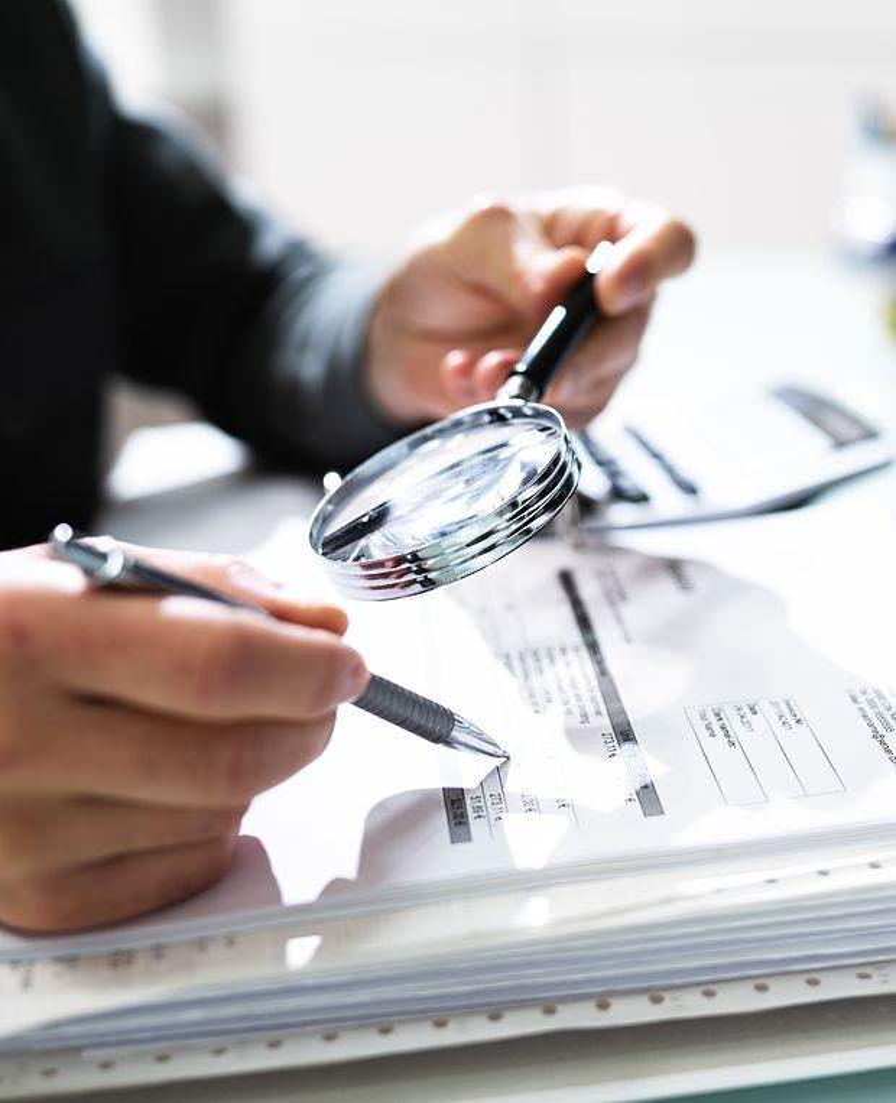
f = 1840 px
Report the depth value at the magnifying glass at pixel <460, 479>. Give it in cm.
55.4 cm

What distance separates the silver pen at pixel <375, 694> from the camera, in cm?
46.9 cm

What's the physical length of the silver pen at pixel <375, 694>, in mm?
128 mm

